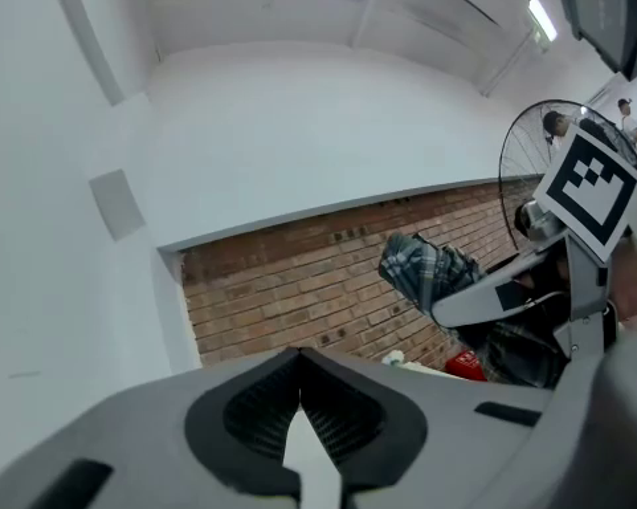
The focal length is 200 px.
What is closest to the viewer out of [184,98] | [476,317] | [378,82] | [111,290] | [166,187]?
[476,317]

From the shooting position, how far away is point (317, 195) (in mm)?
816

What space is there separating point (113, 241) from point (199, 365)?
1.893 feet

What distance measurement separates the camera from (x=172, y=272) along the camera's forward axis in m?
0.69

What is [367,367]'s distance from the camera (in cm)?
8.3

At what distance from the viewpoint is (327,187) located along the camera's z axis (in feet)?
2.76

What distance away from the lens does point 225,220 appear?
0.69 metres

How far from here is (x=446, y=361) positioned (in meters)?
0.91

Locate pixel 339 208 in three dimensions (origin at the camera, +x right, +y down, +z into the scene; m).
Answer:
(0.099, -0.210, 0.905)

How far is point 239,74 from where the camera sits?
96.6cm

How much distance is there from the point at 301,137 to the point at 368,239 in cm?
60.7

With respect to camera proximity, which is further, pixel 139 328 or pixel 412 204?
pixel 412 204

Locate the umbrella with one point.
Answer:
(423, 268)

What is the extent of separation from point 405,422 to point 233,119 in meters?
1.16

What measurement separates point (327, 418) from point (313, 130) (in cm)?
110.5

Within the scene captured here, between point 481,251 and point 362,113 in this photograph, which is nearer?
point 362,113

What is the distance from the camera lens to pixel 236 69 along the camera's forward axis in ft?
3.22

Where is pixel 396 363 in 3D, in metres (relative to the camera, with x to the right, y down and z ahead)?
(0.222, 0.303, 0.507)
